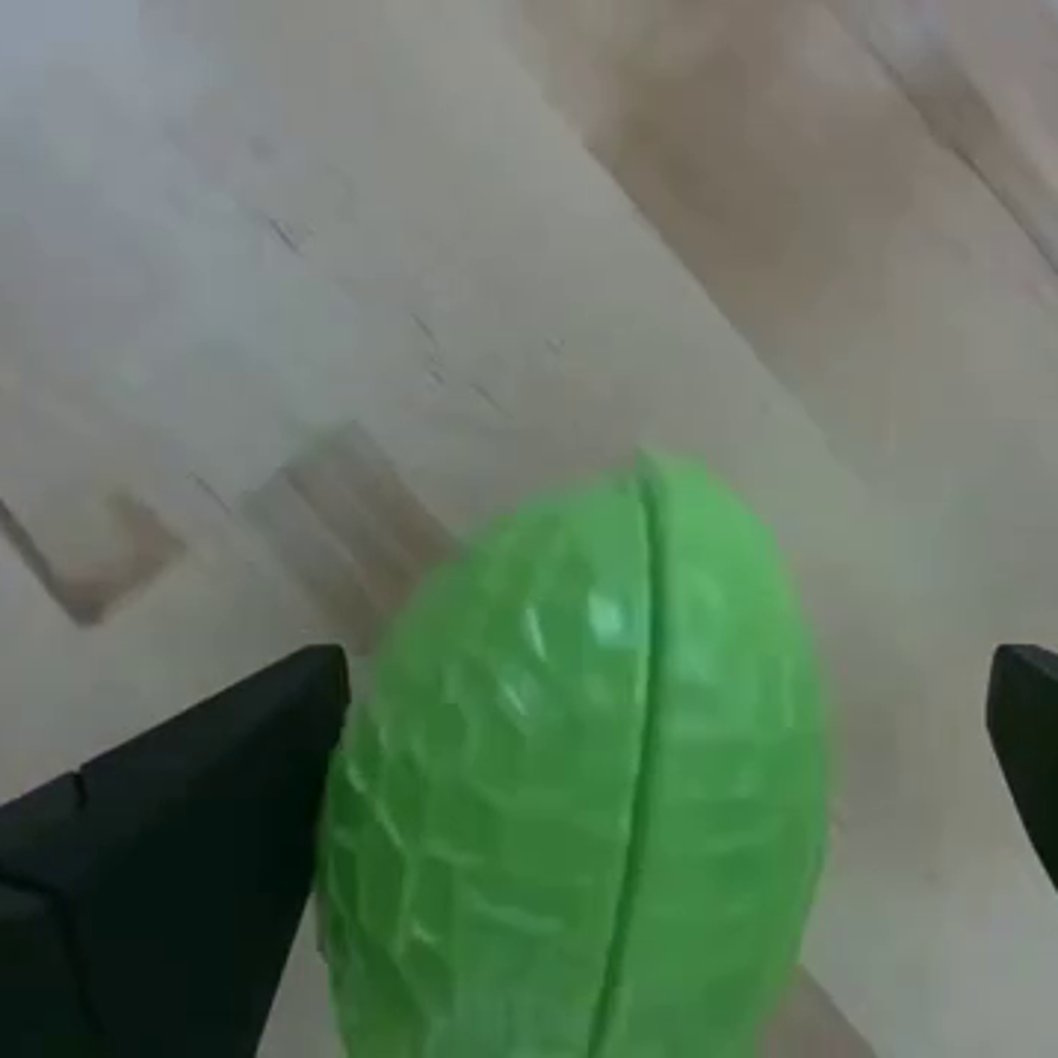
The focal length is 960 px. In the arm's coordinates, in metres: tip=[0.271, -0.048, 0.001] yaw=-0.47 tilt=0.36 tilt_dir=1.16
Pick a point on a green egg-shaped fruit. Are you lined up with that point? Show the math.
Green egg-shaped fruit: at (574, 826)
Going straight down, the gripper lands at: (700, 684)
Error right in the image ≈ -0.012 m
Error up in the image ≈ -0.006 m
Image right, in the arm's axes = (cos(yaw), sin(yaw)) = (cos(-0.47), sin(-0.47)) = (0.892, -0.453)
Image up, in the arm's axes = (-sin(yaw), cos(yaw)) = (0.453, 0.892)
Move = error right × image right + error up × image up = -0.012 × (0.892, -0.453) + (-0.006) × (0.453, 0.892) = (-0.013, 0.000) m
Target = tip + move = (0.271, -0.048) + (-0.013, 0.000) = (0.258, -0.048) m
Distance to move = √((-0.013)² + 0.000²) = 0.013 m
Lined up (within 0.02 m)? 0.013 < 0.02, so yes
